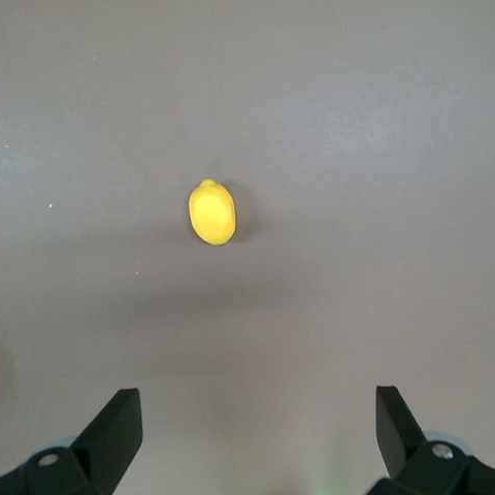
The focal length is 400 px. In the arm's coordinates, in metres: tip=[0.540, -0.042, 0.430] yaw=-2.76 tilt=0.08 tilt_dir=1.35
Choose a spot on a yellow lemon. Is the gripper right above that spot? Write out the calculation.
Yellow lemon: pixel (212, 216)
Where the gripper would land: (287, 237)
Error right in the image ≈ -0.098 m
Error up in the image ≈ 0.038 m
Image right, in the arm's axes = (cos(yaw), sin(yaw)) = (cos(-2.76), sin(-2.76)) = (-0.928, -0.372)
Image up, in the arm's axes = (-sin(yaw), cos(yaw)) = (0.372, -0.928)
Move = error right * image right + error up * image up = -0.098 * (-0.928, -0.372) + 0.038 * (0.372, -0.928) = (0.105, 0.001) m
New position = tip + move = (0.540, -0.042) + (0.105, 0.001) = (0.645, -0.041) m
Length of the move = sqrt(0.105^2 + 0.001^2) = 0.105 m
Lined up (within 0.02 m)? 0.105 >= 0.02, so no
